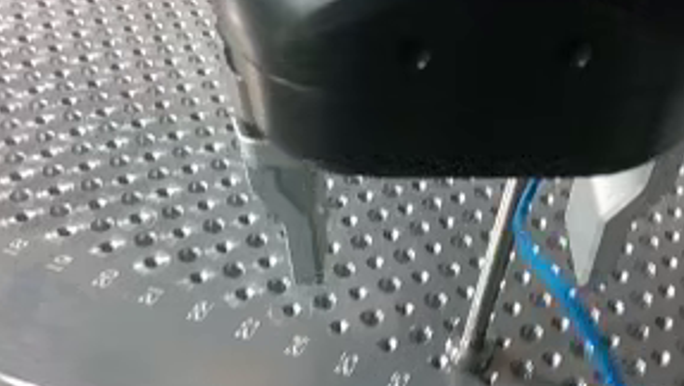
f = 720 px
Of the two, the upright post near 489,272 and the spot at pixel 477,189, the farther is the spot at pixel 477,189.
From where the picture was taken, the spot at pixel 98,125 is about 36.5 centimetres away.
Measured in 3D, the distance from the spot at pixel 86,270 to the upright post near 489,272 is 15.7 centimetres.
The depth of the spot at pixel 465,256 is 31.0 centimetres.
